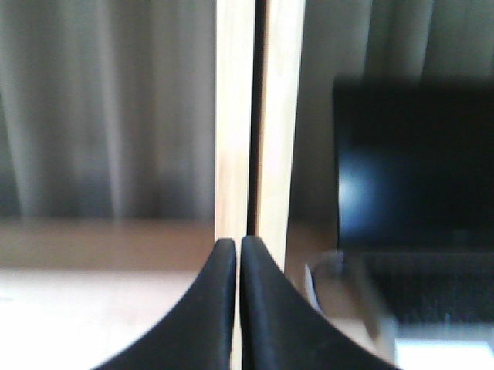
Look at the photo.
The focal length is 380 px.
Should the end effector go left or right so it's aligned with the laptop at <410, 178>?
right
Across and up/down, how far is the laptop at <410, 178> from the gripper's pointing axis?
right by 9.1 inches, down by 5.0 inches
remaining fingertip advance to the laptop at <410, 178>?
approximately 14.1 inches
